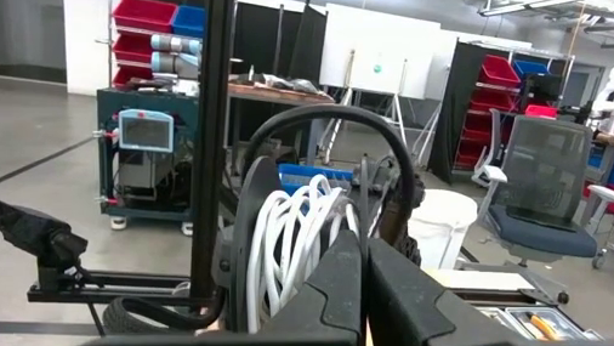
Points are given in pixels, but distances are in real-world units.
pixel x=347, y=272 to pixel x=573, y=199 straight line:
270 cm.
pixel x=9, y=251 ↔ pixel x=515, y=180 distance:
288 cm.
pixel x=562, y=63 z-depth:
469 cm.
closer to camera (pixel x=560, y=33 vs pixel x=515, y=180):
Pixel x=515, y=180.
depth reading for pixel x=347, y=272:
8 cm.
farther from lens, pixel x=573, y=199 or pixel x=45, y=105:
Pixel x=45, y=105.
